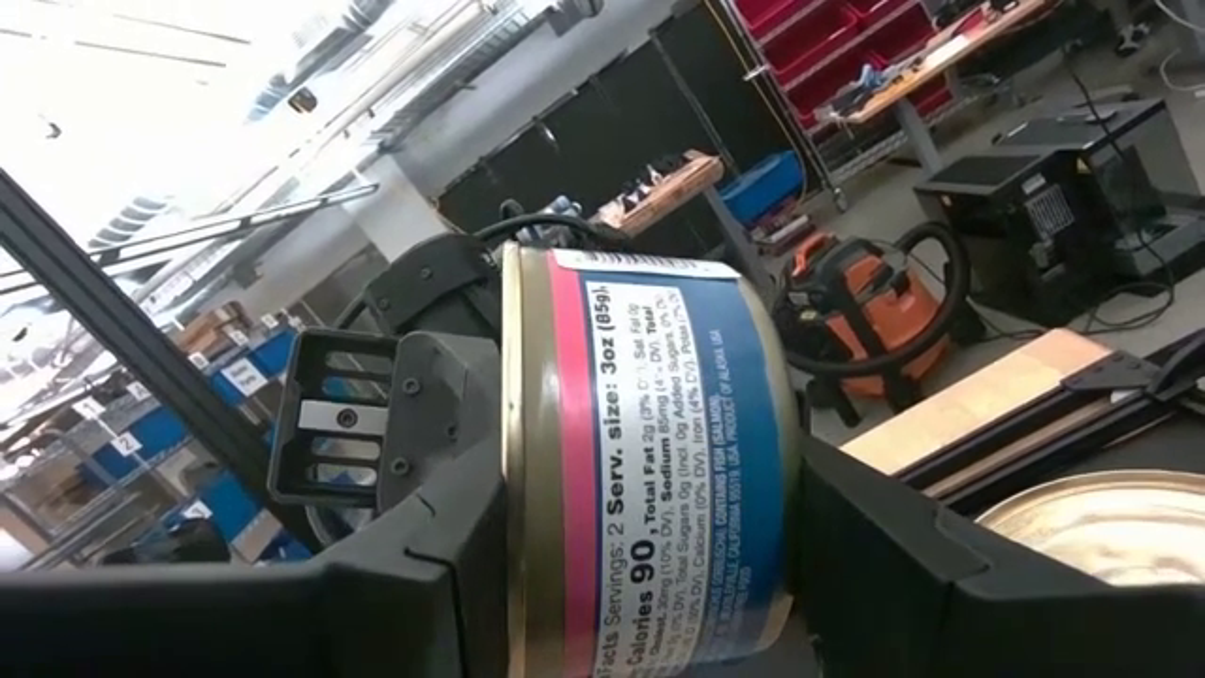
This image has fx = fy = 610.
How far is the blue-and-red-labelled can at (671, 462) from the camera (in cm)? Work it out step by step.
Physical size ≈ 4.3 cm
Edge pixels: (505, 462), (797, 462)
Size in the image = 797 − 505 = 292 px
Depth = focal length × physical size ÷ size in the image = 610 × 4.3 ÷ 292 = 9.0 cm
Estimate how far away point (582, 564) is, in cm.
8.1
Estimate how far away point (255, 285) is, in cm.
475.5
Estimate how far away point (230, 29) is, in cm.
344.2
